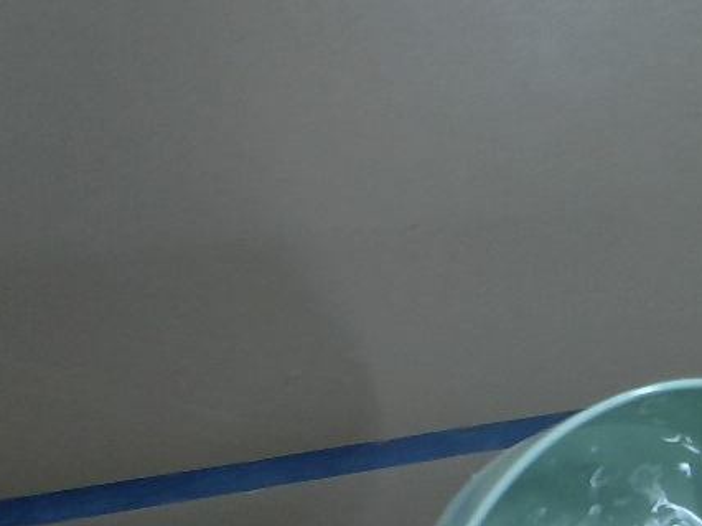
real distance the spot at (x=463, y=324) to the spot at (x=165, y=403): 113mm
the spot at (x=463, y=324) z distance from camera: 290mm
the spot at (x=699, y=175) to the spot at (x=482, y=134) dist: 95mm
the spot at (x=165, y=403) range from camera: 267mm
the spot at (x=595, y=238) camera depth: 304mm
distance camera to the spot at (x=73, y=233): 267mm
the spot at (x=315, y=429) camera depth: 276mm
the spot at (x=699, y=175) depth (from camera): 315mm
